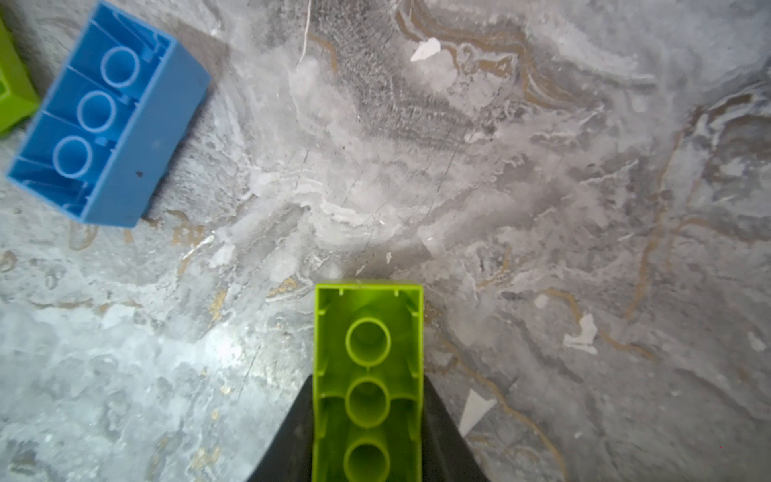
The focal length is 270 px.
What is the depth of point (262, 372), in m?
0.105
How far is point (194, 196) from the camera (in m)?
0.110
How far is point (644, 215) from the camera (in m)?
0.102
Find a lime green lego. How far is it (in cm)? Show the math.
Position in the image: (386, 414)
Edges: (313, 381), (422, 382)
Size in pixels = sqrt((422 - 313)^2 + (382 - 381)^2) = 109 px
Physical size: about 3.0 cm
Distance from the camera = focal length * physical size / size in pixels = 270 * 3.0 / 109 = 7.4 cm
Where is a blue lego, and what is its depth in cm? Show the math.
Position in the image: (127, 92)
Edges: (64, 212), (159, 30)
Size in pixels = sqrt((159 - 64)^2 + (212 - 30)^2) = 205 px
Physical size: about 6.3 cm
Distance from the camera = focal length * physical size / size in pixels = 270 * 6.3 / 205 = 8.3 cm
